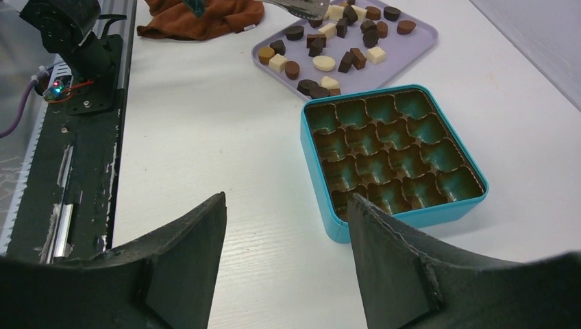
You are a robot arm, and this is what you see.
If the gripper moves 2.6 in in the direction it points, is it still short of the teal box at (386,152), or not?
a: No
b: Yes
b
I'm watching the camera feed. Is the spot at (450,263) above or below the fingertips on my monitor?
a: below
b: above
a
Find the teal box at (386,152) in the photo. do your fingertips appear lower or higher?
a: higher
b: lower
b
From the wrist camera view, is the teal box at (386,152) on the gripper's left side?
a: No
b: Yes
a
